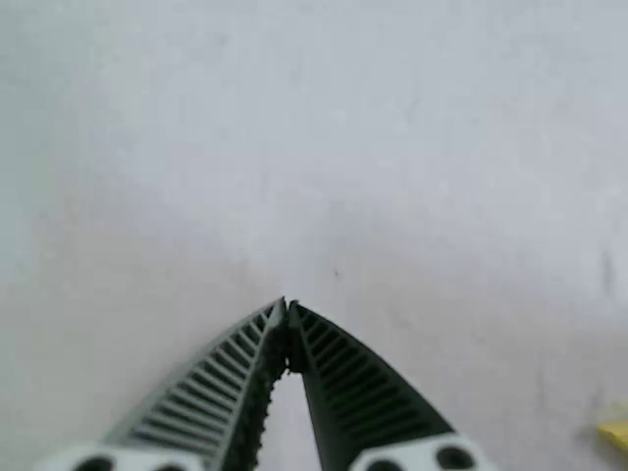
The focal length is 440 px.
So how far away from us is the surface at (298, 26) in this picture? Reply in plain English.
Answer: 16.0 centimeters, roughly.
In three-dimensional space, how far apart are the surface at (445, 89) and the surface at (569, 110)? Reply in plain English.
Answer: Roughly 4.2 centimeters.
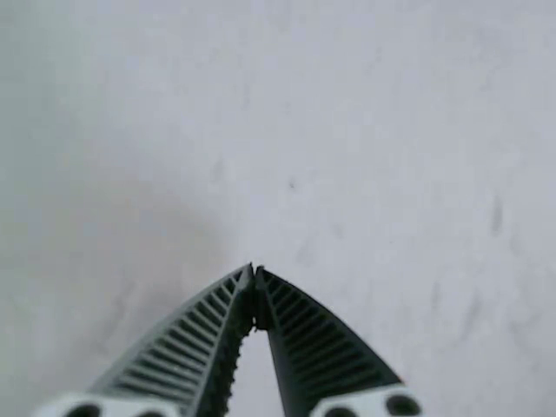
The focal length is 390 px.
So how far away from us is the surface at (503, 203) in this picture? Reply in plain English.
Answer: 16.6 centimeters, roughly.
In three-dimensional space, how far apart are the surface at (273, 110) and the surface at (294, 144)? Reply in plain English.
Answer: Roughly 1.7 centimeters.
